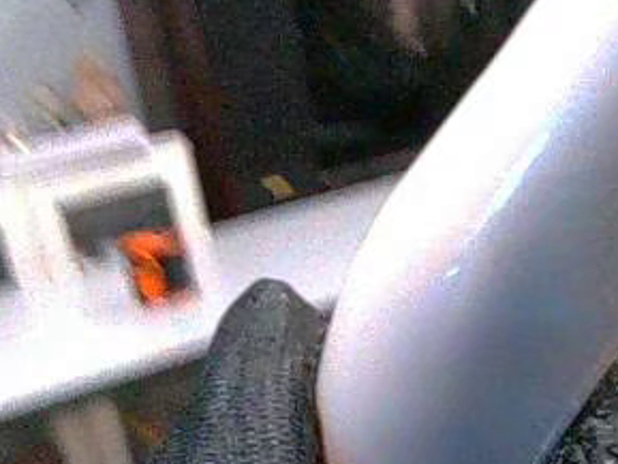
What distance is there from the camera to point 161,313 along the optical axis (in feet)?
3.342

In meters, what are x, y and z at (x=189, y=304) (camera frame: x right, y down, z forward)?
(-0.140, 0.086, 1.025)

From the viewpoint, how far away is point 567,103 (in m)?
0.065

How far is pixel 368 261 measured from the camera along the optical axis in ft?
0.240

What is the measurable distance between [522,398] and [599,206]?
0.016 m

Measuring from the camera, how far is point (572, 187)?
0.211 ft

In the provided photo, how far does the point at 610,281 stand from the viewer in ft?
0.214

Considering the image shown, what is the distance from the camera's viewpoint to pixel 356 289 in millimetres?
74

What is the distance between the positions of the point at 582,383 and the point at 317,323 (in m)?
0.027

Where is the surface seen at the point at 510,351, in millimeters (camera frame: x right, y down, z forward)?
(15, 9, 66)

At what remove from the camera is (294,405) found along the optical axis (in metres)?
0.069

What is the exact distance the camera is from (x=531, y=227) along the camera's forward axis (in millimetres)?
65

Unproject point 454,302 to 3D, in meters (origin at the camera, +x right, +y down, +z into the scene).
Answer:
(0.011, 0.005, 0.066)

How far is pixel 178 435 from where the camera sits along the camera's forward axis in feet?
0.222

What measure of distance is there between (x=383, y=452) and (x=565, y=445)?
0.047 ft
